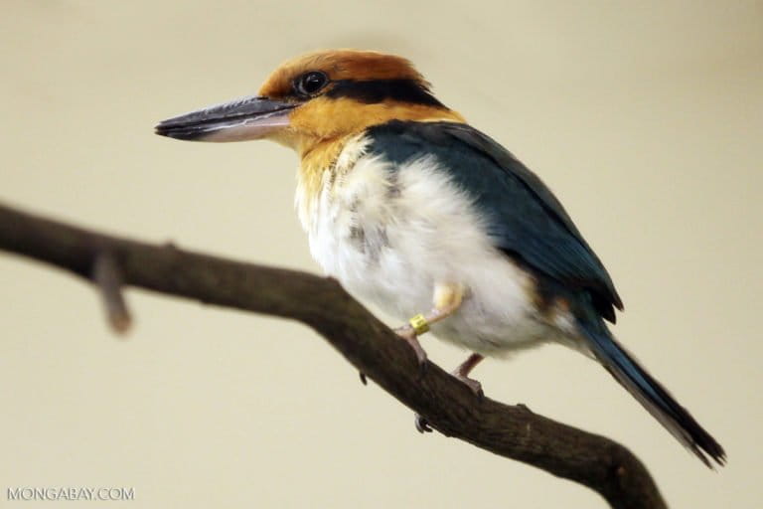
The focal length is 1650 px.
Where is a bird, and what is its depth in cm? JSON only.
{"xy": [433, 220], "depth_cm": 46.4}
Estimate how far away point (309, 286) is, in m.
0.368
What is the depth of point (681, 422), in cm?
46.2
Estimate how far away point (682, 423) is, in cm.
46.2
